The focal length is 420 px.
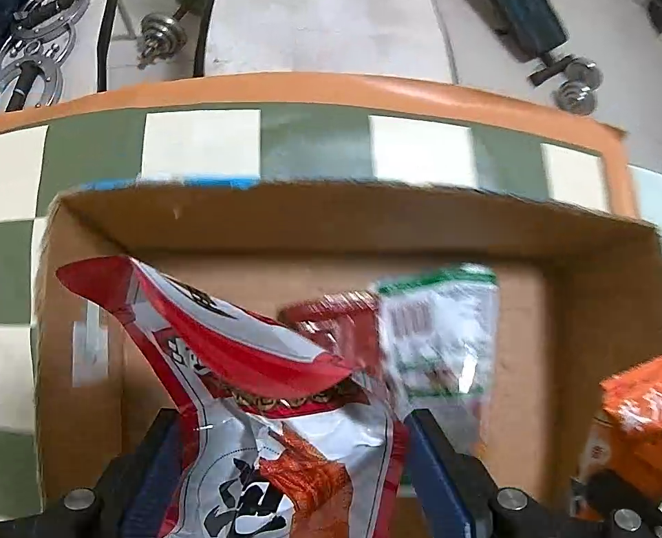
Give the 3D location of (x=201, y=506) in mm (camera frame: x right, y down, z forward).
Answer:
(-37, 70, 107)

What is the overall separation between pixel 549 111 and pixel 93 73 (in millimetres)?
606

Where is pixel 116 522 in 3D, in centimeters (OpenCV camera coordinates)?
(-4.0, 4.8, 6.2)

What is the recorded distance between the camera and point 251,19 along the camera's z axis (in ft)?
1.893

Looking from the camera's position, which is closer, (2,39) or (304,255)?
(304,255)

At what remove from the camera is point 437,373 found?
0.785ft

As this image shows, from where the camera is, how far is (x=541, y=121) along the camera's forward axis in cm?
31.4

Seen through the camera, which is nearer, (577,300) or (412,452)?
(412,452)

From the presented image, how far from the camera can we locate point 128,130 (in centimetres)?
24.9

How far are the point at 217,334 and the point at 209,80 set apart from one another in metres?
0.230

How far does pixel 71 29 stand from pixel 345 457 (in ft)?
2.431

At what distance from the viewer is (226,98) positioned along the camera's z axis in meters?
0.266

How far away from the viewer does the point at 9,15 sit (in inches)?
18.48

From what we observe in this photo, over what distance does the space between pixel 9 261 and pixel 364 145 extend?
0.829 ft

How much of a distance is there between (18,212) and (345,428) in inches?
10.13

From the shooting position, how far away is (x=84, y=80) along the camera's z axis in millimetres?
520

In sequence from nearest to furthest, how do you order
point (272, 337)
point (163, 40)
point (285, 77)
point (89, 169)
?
point (272, 337)
point (89, 169)
point (285, 77)
point (163, 40)

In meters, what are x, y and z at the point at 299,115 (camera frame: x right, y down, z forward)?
(-0.020, -0.103, 0.272)

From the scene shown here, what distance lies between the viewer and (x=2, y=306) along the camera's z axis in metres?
0.217

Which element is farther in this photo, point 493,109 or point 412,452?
point 493,109

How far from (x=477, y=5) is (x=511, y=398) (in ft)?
4.639

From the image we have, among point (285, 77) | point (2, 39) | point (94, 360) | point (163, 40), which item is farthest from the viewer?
point (163, 40)

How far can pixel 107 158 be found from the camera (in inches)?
9.59
